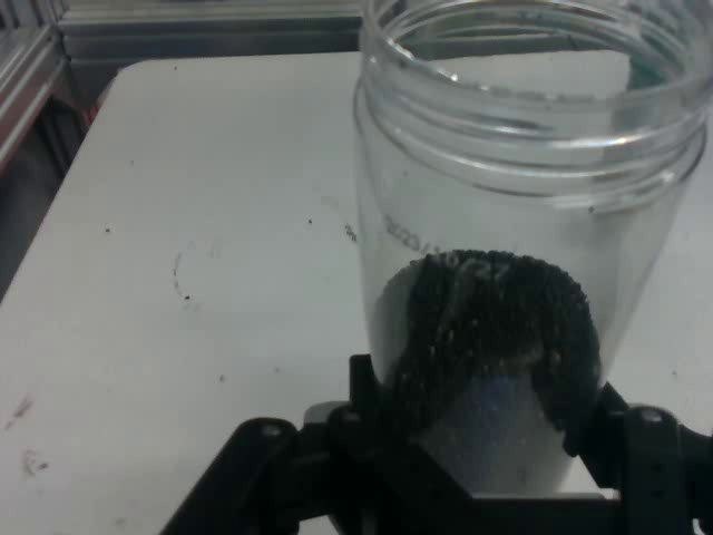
How far from the spot at (35, 50) is the spot at (201, 112) (centimeters)?
=> 33.4
How far does the spot at (35, 350) lie from the point of view of this shot (centimeters)?
=> 38.8
Could you figure out which of the spot at (32, 287) and the spot at (201, 112) is farther away?
=> spot at (201, 112)
Which of the spot at (60, 271) or the spot at (35, 50) is the shorter distance from the camera?
=> spot at (60, 271)
For this image, determine the depth of the spot at (305, 340). (Unit: centimeters)
=> 38.5
Estimate the distance that separates the spot at (32, 287) and the spot at (60, 271). (Unit: centimeters)
=> 1.9
